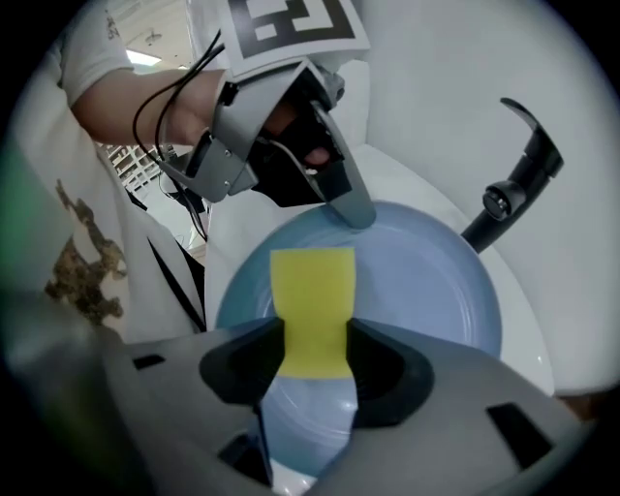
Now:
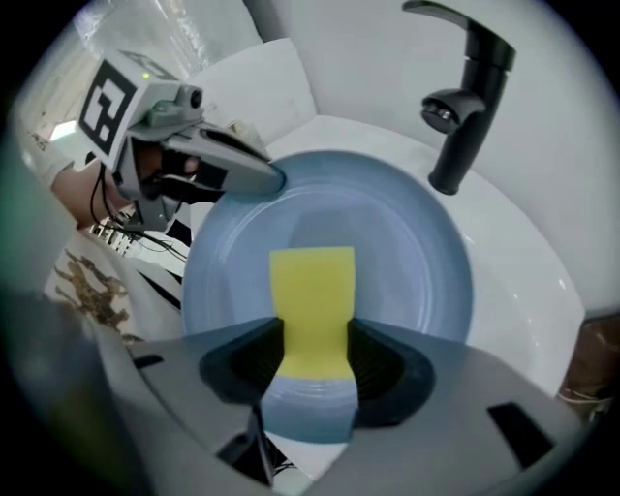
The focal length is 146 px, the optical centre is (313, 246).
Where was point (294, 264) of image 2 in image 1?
moved
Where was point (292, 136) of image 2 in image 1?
hidden
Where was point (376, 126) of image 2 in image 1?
[418, 175]
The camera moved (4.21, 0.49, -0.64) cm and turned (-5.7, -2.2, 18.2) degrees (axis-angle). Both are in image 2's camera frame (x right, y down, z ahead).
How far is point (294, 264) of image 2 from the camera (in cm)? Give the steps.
In image 1: it moved, so can't triangulate
Depth ≈ 9.8 cm
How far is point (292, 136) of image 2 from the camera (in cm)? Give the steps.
In image 1: hidden, so can't triangulate
Depth ≈ 30.9 cm
